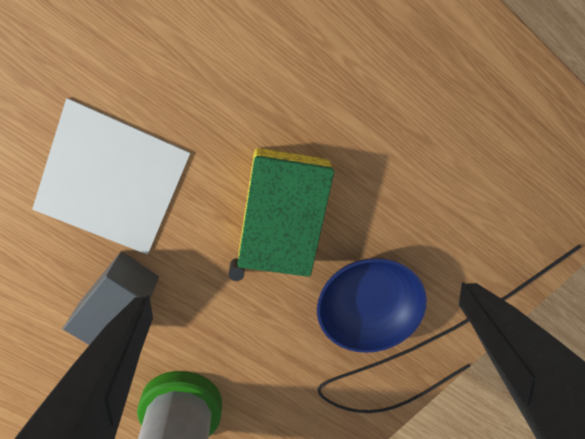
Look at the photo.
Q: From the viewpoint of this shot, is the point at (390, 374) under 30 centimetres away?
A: no
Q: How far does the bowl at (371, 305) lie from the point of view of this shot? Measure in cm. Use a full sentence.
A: The bowl at (371, 305) appears at a camera distance of 48.2 centimetres.
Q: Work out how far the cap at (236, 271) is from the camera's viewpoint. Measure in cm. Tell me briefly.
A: The depth of the cap at (236, 271) is 44.0 centimetres.
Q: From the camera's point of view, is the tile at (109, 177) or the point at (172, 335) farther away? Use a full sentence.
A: Out of the point at (172, 335) and the tile at (109, 177), the one further from the camera is the point at (172, 335).
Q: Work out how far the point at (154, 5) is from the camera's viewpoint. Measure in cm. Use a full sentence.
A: Along the camera's viewing axis, the point at (154, 5) is 36.6 centimetres out.
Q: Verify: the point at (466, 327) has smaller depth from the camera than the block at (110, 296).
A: no
